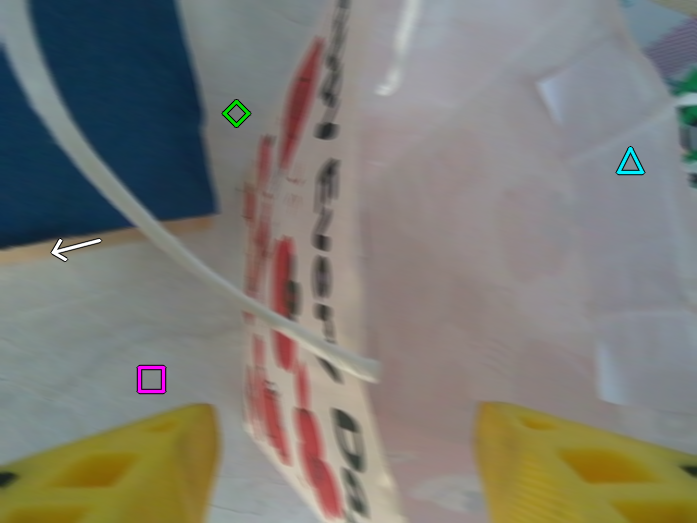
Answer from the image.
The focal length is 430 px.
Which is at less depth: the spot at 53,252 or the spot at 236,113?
Of the spot at 53,252 and the spot at 236,113, the camera is closer to the spot at 53,252.
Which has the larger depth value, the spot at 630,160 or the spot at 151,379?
Of the spot at 630,160 and the spot at 151,379, the more remote from the camera is the spot at 151,379.
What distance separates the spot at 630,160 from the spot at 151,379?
Going straight from the spot at 630,160 to the spot at 151,379 covers 12.8in.
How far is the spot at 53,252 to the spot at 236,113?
A straight line from the spot at 53,252 to the spot at 236,113 would be 7.3in long.
